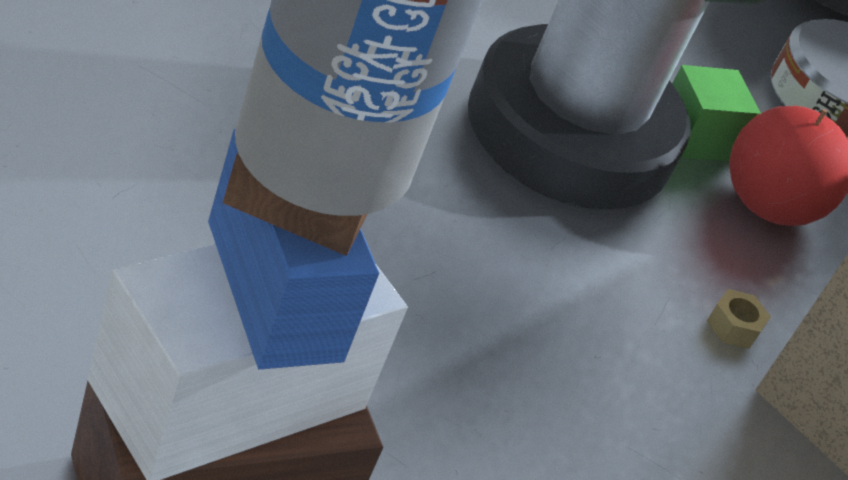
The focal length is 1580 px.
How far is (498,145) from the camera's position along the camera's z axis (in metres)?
0.83

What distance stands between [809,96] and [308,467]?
46.8 cm

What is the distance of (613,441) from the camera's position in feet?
2.39

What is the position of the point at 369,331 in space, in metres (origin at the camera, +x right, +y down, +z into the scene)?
(-0.020, 0.033, 0.575)

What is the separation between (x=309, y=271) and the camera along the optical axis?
50.7 cm

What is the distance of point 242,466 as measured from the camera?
58.6cm

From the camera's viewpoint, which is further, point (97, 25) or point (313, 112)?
point (97, 25)

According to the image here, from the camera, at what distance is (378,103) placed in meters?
0.46

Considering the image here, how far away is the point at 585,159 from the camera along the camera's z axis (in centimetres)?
81.5

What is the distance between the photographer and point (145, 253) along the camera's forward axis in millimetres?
726

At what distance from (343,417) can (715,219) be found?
12.87 inches

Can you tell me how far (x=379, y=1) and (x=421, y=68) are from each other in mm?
29

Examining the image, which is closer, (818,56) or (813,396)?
(813,396)

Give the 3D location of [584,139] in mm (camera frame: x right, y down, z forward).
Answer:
(84, -52, 824)

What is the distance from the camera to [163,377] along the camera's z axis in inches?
21.05

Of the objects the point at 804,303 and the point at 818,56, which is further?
the point at 818,56

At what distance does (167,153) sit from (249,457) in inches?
9.23
